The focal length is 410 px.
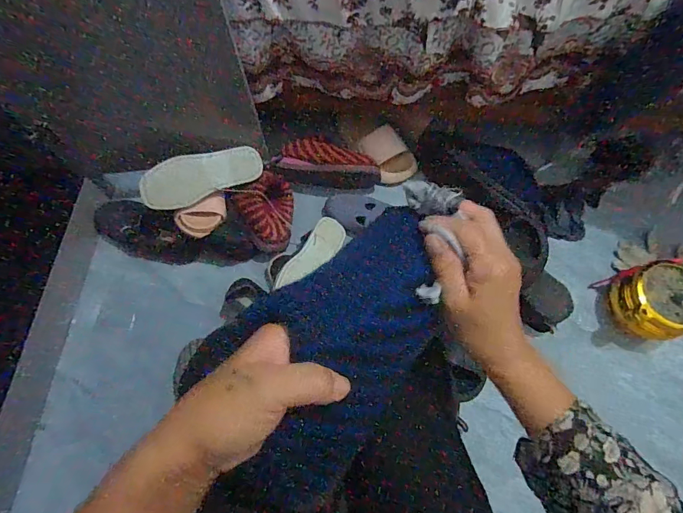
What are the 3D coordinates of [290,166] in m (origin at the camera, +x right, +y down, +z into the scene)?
(-0.105, -0.184, 0.841)

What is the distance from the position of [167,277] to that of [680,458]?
1.04 metres

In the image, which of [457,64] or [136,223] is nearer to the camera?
[457,64]

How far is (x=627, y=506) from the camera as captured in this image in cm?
26.7

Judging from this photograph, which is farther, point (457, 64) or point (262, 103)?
point (262, 103)

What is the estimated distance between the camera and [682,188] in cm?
86.2

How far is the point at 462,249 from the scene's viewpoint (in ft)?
1.00

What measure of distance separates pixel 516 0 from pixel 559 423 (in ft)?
1.85

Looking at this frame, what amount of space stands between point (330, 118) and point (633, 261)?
2.315 ft

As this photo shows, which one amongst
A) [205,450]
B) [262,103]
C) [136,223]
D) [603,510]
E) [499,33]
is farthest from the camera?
[136,223]

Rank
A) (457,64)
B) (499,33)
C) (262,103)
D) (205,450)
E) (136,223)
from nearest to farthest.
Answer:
(205,450), (499,33), (457,64), (262,103), (136,223)

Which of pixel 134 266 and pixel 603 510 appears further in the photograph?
pixel 134 266

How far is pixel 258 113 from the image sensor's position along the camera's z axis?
0.78 metres

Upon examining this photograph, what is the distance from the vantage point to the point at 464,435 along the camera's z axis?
615mm

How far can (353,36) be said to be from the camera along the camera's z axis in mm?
658

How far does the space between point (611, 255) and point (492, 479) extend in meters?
0.57

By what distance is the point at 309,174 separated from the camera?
0.85m

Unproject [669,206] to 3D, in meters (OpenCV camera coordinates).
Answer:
(0.708, -0.108, 0.865)

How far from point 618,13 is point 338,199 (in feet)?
1.81

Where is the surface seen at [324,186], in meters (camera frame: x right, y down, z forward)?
(-0.036, -0.147, 0.863)

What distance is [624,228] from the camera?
0.87 metres

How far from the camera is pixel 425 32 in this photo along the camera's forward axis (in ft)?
2.10

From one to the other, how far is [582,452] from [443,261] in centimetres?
16.7
